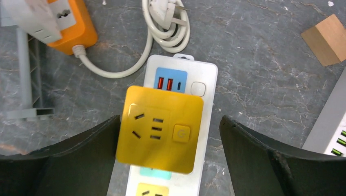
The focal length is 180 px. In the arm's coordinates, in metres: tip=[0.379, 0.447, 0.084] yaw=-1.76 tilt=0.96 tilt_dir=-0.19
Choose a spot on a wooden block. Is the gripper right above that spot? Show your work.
Wooden block: at (328, 40)
Spot straight below the gripper: (170, 118)
Gap right in the image: about 0.175 m
Gap up in the image: about 0.084 m
Image right, in the arm's axes = (cos(yaw), sin(yaw)) = (cos(-1.76), sin(-1.76)) = (-0.188, -0.982)
Image up, in the arm's axes = (-sin(yaw), cos(yaw)) = (0.982, -0.188)
Move = gap right * image right + gap up * image up = 0.175 * (-0.188, -0.982) + 0.084 * (0.982, -0.188) = (0.050, -0.188) m
New position = tip + move = (0.379, 0.447) + (0.050, -0.188) = (0.429, 0.259) m
Length of the move = sqrt(0.050^2 + (-0.188)^2) = 0.195 m
Lined up (within 0.02 m)? 0.195 >= 0.02, so no
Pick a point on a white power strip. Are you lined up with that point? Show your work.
White power strip: at (206, 119)
Spot straight below the gripper: (170, 118)
Gap right in the image: about 0.039 m
Gap up in the image: about -0.003 m
Image right, in the arm's axes = (cos(yaw), sin(yaw)) = (cos(-1.76), sin(-1.76)) = (-0.188, -0.982)
Image up, in the arm's axes = (-sin(yaw), cos(yaw)) = (0.982, -0.188)
Move = gap right * image right + gap up * image up = 0.039 * (-0.188, -0.982) + (-0.003) * (0.982, -0.188) = (-0.010, -0.038) m
New position = tip + move = (0.379, 0.447) + (-0.010, -0.038) = (0.369, 0.409) m
Length of the move = sqrt((-0.010)^2 + (-0.038)^2) = 0.039 m
Lined up (within 0.02 m)? 0.039 >= 0.02, so no
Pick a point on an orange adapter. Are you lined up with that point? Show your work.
Orange adapter: at (75, 28)
Spot straight below the gripper: (170, 118)
Gap right in the image: about -0.106 m
Gap up in the image: about 0.097 m
Image right, in the arm's axes = (cos(yaw), sin(yaw)) = (cos(-1.76), sin(-1.76)) = (-0.188, -0.982)
Image up, in the arm's axes = (-sin(yaw), cos(yaw)) = (0.982, -0.188)
Move = gap right * image right + gap up * image up = -0.106 * (-0.188, -0.982) + 0.097 * (0.982, -0.188) = (0.115, 0.086) m
New position = tip + move = (0.379, 0.447) + (0.115, 0.086) = (0.494, 0.533) m
Length of the move = sqrt(0.115^2 + 0.086^2) = 0.144 m
Lined up (within 0.02 m)? 0.144 >= 0.02, so no
